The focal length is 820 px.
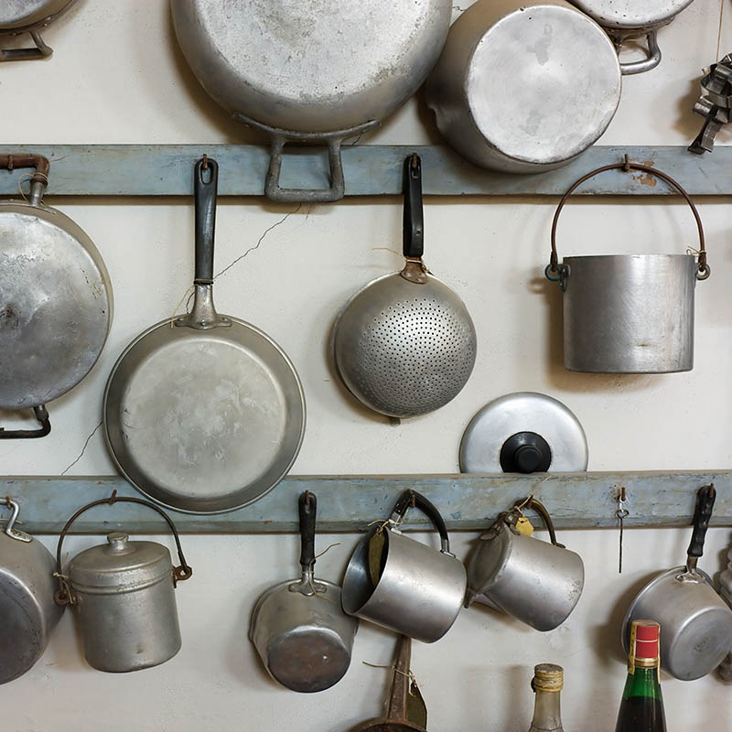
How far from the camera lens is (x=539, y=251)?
1.25 m

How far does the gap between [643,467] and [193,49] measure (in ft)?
2.95

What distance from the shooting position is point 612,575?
4.25 feet

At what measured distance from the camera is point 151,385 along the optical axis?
1.16 meters

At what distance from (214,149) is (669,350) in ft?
2.27

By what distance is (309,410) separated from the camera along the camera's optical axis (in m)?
1.25

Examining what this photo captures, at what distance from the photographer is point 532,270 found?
1257mm

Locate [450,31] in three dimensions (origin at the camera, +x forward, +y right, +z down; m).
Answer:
(1.13, 0.12, -0.46)

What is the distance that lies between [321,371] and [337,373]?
1.0 inches

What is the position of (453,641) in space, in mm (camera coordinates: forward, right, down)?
(1289, 137, 433)

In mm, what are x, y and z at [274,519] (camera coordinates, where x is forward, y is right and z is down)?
(1201, -133, 224)

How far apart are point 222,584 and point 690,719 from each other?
2.55 ft

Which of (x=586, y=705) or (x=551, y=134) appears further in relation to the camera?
(x=586, y=705)

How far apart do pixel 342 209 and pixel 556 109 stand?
1.11 feet

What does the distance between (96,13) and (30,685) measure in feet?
3.31

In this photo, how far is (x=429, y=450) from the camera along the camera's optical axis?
1261mm

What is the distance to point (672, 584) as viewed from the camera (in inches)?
48.9

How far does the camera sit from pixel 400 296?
3.78 feet

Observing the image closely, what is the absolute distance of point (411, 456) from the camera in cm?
126
